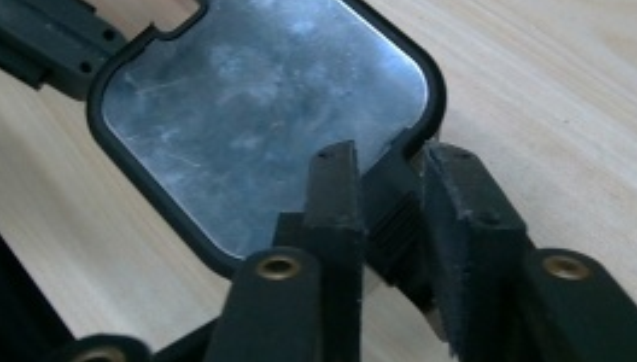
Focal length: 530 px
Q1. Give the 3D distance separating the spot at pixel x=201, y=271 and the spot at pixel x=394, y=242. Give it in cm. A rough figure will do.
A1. 13 centimeters

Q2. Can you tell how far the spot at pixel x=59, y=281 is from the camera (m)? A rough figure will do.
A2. 0.22 meters

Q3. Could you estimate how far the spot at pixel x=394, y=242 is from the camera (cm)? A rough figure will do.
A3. 10 centimeters

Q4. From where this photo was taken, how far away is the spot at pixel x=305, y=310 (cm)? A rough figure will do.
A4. 6 centimeters

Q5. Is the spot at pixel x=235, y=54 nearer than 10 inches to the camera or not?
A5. yes

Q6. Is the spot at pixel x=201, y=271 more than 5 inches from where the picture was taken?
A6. yes

